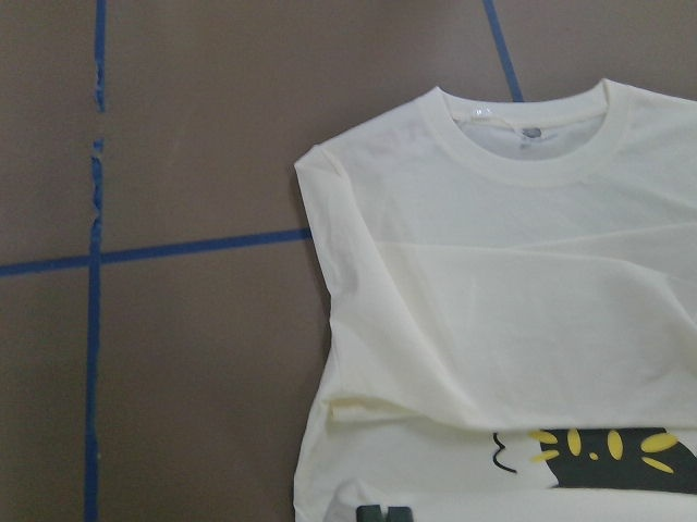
As far as I can tell, pixel (290, 392) is 40 centimetres from the camera.
Looking through the camera, pixel (22, 293) is about 42 centimetres away.
Measured in 3D, the distance from pixel (141, 409) to pixel (22, 293) is 15 centimetres.
Between pixel (388, 360) and pixel (84, 113), the one that lies farther from the camera is pixel (84, 113).
The z-distance from the camera to pixel (526, 113) is 48 centimetres.
